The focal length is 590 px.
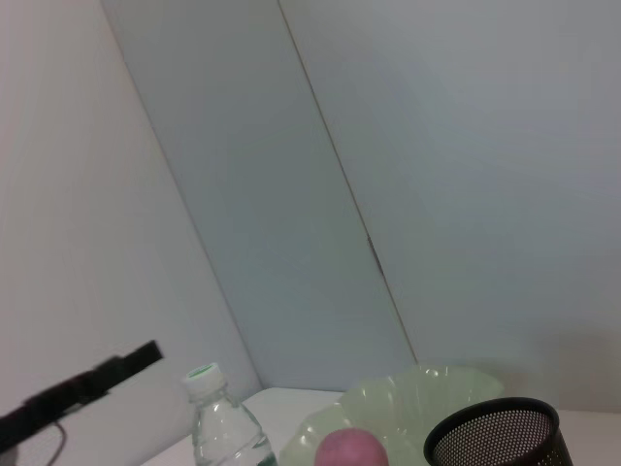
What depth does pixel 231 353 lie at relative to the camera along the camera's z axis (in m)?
1.010

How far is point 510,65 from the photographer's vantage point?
48.4 centimetres

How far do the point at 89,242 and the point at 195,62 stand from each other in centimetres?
31.7

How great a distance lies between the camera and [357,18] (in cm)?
58.7

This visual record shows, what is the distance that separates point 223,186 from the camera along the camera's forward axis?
896 mm

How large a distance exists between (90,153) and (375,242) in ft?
1.670

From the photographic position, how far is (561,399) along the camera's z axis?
560 millimetres

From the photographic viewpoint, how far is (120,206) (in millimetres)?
943

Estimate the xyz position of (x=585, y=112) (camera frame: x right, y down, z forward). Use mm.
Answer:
(205, -93, 452)

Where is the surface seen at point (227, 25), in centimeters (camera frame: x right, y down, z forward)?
(-11.4, -26.5, 75.1)

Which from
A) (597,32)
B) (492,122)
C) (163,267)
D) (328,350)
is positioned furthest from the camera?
(163,267)

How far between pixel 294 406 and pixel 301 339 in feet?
0.320

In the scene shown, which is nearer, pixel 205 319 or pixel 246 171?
pixel 246 171

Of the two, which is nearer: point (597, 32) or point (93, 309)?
point (597, 32)

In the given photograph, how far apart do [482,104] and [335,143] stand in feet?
0.666

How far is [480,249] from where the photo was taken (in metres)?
0.571

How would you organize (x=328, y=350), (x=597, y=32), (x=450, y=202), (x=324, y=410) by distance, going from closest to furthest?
(x=597, y=32), (x=450, y=202), (x=324, y=410), (x=328, y=350)

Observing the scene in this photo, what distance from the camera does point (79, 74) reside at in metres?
0.941

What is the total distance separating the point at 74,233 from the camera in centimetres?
89.3

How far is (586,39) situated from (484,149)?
125 millimetres

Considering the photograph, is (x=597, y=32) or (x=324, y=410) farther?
(x=324, y=410)

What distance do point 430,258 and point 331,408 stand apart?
198 mm

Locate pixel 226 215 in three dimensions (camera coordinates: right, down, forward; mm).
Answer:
(-141, -31, 918)
